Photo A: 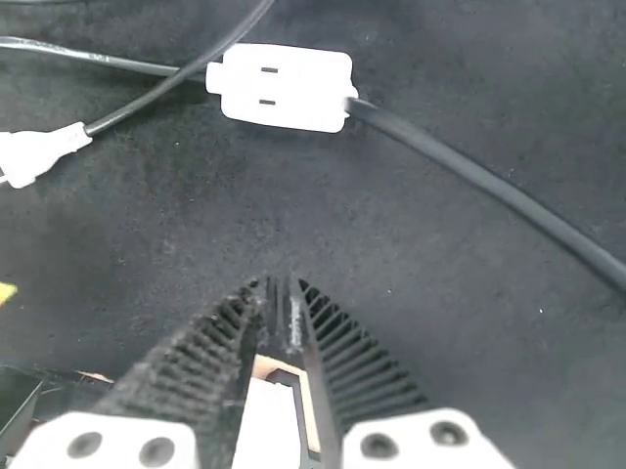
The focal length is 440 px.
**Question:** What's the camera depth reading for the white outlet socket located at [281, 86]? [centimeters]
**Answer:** Somewhere near 16.7 cm.

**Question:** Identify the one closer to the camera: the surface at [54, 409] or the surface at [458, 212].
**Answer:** The nearer one is the surface at [458, 212].

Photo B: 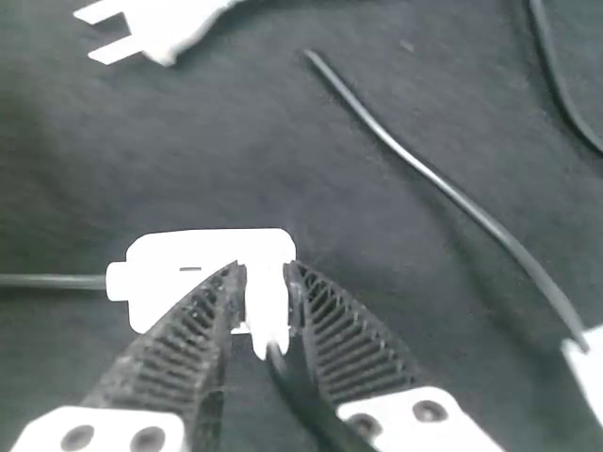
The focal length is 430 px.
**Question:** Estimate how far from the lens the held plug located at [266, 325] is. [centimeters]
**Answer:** Estimated at 11.8 cm.

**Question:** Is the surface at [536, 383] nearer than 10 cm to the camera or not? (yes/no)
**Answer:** No

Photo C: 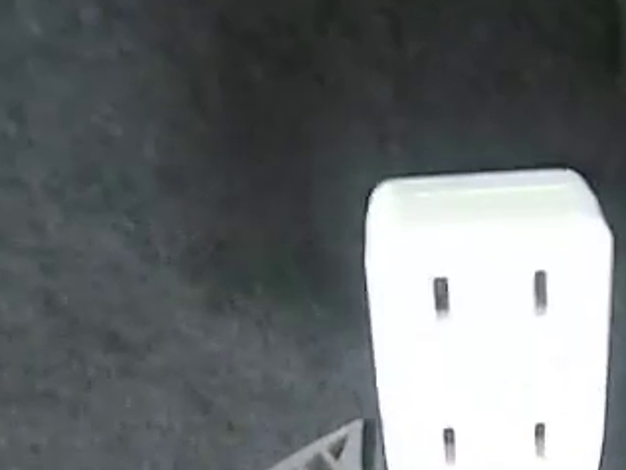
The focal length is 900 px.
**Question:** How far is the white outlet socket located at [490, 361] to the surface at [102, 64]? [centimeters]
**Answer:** About 6.4 cm, straight-line.

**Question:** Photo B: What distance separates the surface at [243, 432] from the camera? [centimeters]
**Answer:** About 14.9 cm from the camera.

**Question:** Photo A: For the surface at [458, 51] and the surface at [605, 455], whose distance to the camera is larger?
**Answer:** The surface at [605, 455] is farther.

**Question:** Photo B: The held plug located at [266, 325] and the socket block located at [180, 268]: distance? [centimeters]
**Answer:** It comes to 3.2 cm.

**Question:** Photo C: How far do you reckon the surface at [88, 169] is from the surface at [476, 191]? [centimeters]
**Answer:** About 5.4 cm, straight-line.

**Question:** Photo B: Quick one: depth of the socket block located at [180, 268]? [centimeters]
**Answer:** Roughly 13.0 cm.

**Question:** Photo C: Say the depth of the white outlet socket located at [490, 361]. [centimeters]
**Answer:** Looks like 11.5 cm.

